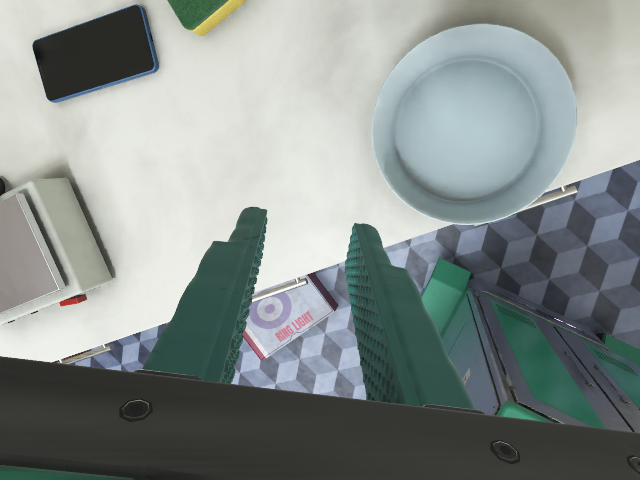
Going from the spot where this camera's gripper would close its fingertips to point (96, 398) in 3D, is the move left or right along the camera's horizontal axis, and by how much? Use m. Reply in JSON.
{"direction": "left", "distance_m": 0.028}

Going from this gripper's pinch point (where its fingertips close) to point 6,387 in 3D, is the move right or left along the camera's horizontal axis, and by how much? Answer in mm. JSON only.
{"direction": "left", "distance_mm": 41}

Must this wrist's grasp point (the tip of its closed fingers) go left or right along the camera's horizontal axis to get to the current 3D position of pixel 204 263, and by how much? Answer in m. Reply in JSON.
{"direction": "left", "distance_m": 0.030}

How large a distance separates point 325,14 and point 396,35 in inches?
3.00

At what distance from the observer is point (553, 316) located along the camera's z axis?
1.113 m

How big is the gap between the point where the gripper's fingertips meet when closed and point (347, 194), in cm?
28.5

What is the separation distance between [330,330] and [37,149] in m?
1.008

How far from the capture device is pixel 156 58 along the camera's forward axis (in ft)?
1.654

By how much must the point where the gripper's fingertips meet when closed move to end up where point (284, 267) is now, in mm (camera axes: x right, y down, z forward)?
(-35, 32, 311)

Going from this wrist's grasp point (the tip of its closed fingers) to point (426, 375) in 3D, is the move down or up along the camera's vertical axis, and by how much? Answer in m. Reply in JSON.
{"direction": "down", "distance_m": 0.032}

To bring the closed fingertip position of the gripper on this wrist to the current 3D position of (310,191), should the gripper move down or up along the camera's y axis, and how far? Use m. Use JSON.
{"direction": "up", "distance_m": 0.053}

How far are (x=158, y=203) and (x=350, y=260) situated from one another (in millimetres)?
409

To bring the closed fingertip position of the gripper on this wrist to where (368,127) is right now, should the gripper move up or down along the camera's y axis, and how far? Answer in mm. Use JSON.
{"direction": "up", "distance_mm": 117}

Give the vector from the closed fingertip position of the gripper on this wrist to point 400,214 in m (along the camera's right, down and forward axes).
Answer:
(0.092, -0.027, 0.269)

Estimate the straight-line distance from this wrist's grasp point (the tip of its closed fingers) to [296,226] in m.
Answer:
0.300

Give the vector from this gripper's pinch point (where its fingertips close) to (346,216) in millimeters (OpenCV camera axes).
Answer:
(35, -26, 283)

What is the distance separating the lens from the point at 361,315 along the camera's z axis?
155 millimetres

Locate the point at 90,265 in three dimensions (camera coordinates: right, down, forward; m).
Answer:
(-0.277, 0.031, 0.543)

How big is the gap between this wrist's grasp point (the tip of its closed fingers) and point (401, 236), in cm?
28.9

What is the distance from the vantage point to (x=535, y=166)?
16.56 inches
